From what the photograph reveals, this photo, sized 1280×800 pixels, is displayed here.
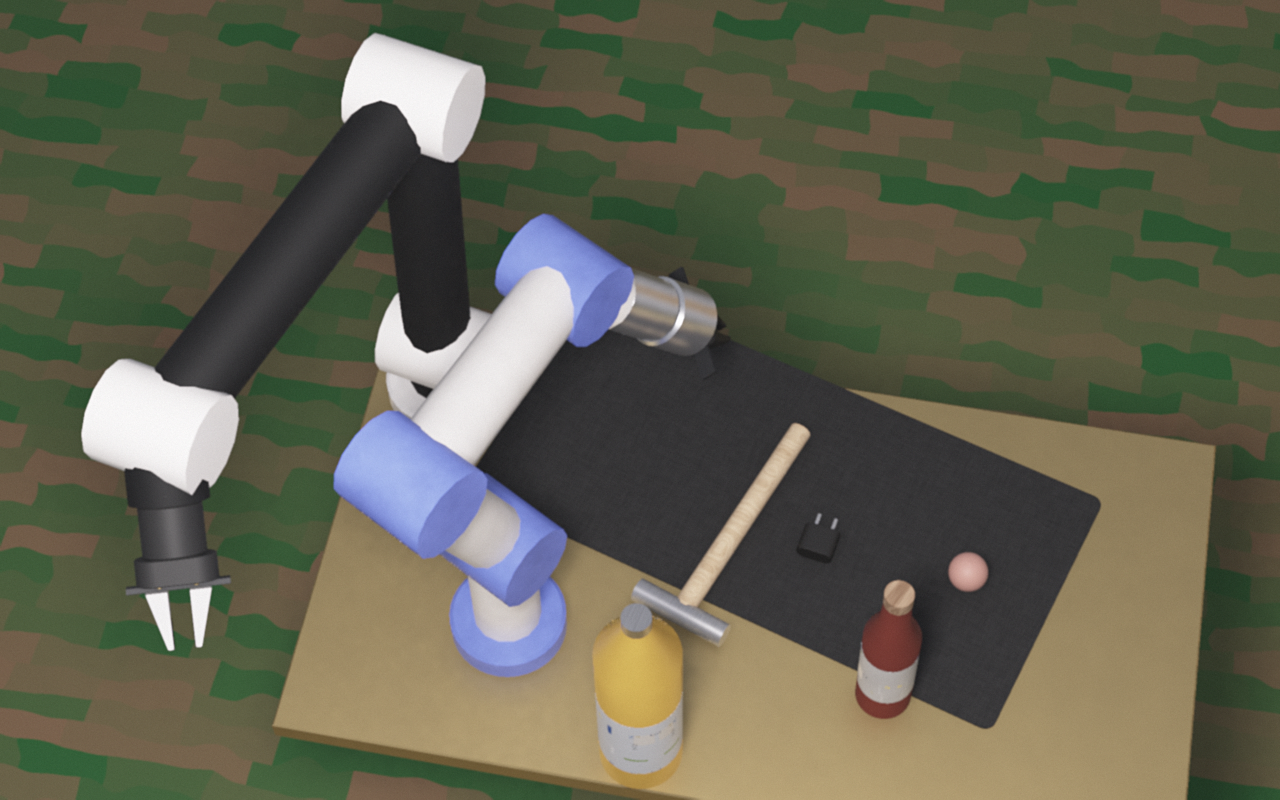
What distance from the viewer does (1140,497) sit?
2.729m

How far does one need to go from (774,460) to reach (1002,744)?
407 millimetres

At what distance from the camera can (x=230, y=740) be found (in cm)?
343.9

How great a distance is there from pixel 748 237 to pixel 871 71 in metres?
0.399

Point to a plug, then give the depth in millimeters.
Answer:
(818, 541), 2680 millimeters

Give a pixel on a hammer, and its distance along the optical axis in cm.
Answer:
(722, 549), 267.1 cm

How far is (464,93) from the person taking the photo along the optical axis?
237.0 cm

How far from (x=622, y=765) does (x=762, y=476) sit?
0.391 m

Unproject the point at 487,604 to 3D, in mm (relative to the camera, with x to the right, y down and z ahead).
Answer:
(-159, 213, 2540)

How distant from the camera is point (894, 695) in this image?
2.541m

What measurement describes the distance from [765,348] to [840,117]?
0.472 meters

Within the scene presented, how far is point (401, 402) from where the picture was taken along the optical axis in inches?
108.98

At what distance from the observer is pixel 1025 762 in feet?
8.409

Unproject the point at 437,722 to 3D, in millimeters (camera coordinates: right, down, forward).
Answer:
(-216, 344, 2597)

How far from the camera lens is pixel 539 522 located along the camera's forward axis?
2455 millimetres

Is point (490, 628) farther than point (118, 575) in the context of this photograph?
No

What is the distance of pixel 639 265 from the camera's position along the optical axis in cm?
385.9

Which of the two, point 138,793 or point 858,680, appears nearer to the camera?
point 858,680

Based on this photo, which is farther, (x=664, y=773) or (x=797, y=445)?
(x=797, y=445)
